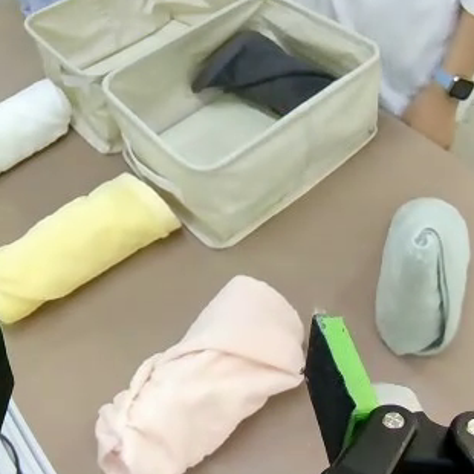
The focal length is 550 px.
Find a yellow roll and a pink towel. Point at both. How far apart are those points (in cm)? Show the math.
Yellow roll: pixel (103, 227), depth ≈ 59.6 cm
Pink towel: pixel (239, 357), depth ≈ 45.8 cm
Difference across the image ≈ 16.4 cm
Depth difference = 59.6 - 45.8 = 13.8 cm
Total distance = √(difference across the image² + depth difference²) = √(16.4² + 13.8²) = 21.4 cm
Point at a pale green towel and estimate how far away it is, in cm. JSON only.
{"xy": [428, 249], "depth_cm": 36.4}
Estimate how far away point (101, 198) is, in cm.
62.2
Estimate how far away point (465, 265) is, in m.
0.505
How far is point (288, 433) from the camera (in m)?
0.476
